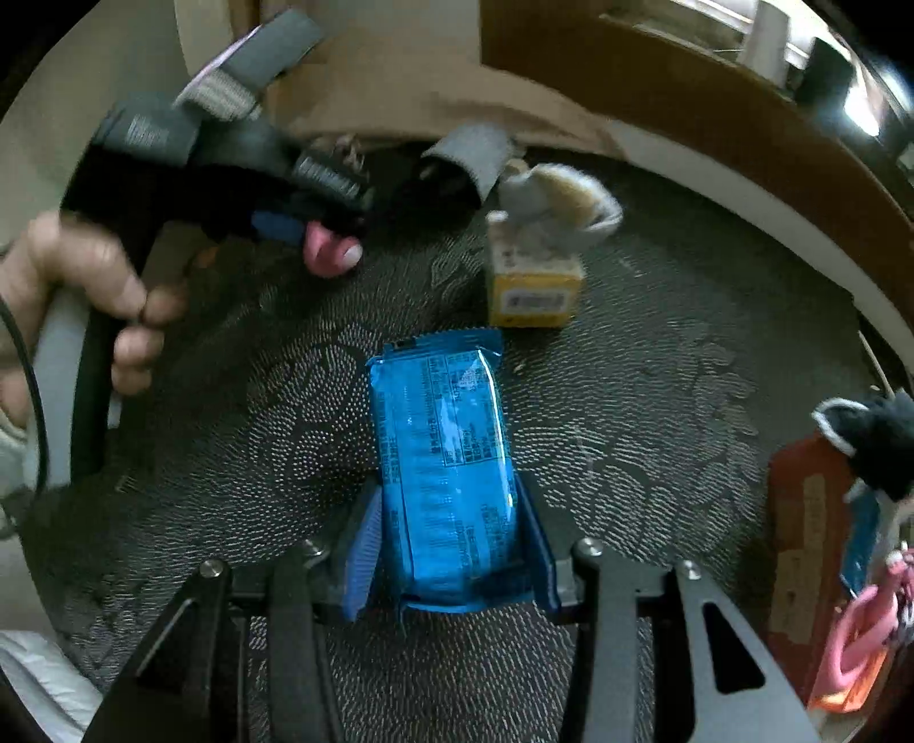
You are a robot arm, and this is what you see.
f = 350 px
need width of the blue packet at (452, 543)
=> 1.7 inches
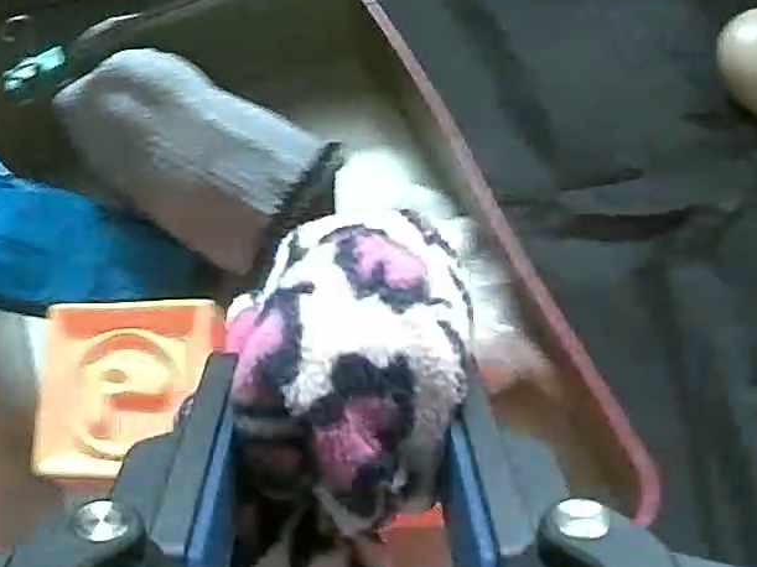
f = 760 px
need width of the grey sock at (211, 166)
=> 2.0 inches
